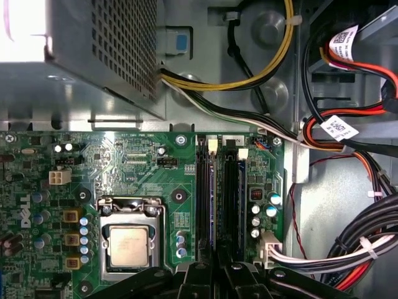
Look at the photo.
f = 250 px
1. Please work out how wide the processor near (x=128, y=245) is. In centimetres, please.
Roughly 3.0 centimetres.
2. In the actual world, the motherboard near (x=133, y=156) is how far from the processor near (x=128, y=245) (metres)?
Roughly 0.067 metres.
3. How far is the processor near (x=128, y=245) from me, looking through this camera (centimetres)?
Roughly 18.7 centimetres.
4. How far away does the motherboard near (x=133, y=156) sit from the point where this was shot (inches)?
Roughly 7.5 inches.
